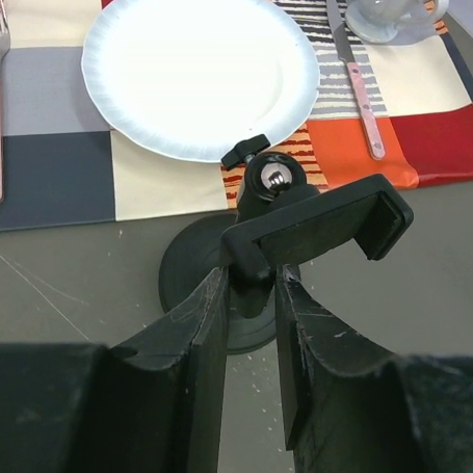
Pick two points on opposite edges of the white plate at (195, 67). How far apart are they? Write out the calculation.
True span ≈ 20.7 cm
Edges: (82, 70), (318, 70)
Apparent span = 318 - 82 = 236 px
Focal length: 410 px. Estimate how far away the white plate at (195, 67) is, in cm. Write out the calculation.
Distance from the camera = focal length · true span / apparent span = 410 · 20.7 / 236 = 36.0 cm
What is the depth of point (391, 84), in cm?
43.4
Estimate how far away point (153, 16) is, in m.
0.382
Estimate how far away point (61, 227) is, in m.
0.322
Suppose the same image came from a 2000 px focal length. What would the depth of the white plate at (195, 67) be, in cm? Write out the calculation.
Distance from the camera = focal length · true span / apparent span = 2000 · 20.7 / 236 = 175.4 cm
